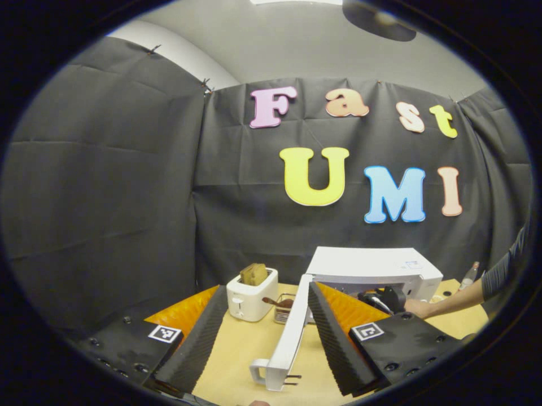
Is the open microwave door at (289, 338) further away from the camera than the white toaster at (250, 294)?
no
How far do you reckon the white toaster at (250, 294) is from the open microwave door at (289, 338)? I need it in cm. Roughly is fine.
roughly 32 centimetres
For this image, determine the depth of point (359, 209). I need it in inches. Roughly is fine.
roughly 32 inches
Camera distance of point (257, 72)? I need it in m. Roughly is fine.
roughly 2.07 metres
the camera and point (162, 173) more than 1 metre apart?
no
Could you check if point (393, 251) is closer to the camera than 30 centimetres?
no
